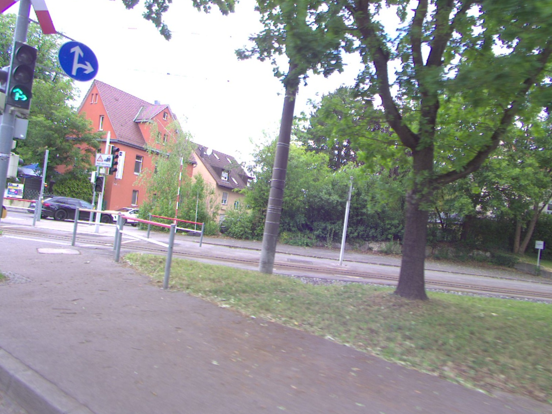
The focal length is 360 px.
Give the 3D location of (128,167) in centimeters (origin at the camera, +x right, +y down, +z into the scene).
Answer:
(-1426, -371, 3573)

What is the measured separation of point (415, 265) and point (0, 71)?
726cm

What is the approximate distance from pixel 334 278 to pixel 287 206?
12605 mm

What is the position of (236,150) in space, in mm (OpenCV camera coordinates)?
(-2466, -3436, 22823)

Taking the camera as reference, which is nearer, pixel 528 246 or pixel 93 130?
pixel 528 246

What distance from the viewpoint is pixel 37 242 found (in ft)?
30.7

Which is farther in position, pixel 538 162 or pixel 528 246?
pixel 528 246

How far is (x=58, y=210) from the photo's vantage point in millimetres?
21682

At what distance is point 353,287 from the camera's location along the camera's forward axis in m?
7.80

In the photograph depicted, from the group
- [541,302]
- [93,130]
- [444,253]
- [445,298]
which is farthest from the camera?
[93,130]

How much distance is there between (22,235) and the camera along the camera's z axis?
10.8 metres

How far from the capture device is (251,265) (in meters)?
10.9

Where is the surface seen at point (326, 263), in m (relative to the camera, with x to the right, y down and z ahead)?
(1.95, 2.08, 13.67)

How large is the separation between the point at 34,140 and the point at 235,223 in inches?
794

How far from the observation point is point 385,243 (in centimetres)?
2266

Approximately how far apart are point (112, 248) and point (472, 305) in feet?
30.2

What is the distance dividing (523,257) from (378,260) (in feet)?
38.1

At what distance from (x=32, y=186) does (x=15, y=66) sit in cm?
2982

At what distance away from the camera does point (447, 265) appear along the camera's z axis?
65.1 ft

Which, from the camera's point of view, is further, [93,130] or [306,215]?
[93,130]

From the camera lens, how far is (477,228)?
920 inches

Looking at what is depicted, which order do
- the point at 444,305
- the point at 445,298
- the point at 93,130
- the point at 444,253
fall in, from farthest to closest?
the point at 93,130 → the point at 444,253 → the point at 445,298 → the point at 444,305

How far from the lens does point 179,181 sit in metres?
20.5
